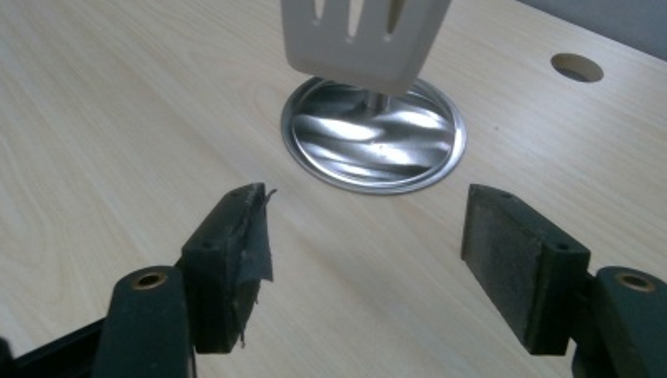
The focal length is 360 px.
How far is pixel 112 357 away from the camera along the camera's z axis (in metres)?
0.049

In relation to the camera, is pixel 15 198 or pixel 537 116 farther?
pixel 537 116

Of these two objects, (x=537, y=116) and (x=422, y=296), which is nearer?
(x=422, y=296)

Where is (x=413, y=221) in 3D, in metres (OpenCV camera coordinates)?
(0.054, 0.022, 0.243)

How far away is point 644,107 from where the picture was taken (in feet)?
1.078

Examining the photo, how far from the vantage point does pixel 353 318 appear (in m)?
0.203

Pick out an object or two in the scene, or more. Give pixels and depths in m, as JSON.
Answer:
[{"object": "spatula blade", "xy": [366, 29], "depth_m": 0.162}]

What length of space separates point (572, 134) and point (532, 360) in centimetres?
19.7

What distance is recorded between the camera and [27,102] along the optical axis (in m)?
0.294

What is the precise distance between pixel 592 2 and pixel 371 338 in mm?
2492

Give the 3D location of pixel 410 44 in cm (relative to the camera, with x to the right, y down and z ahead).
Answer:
(3.5, -6.5, 16.3)

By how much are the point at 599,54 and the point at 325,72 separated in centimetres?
36.0

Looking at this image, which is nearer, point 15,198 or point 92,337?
point 92,337

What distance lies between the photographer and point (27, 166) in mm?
256

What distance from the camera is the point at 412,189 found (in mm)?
256

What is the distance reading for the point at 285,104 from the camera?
0.302m

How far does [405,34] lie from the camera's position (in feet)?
0.530

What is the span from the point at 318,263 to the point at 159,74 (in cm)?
23.2
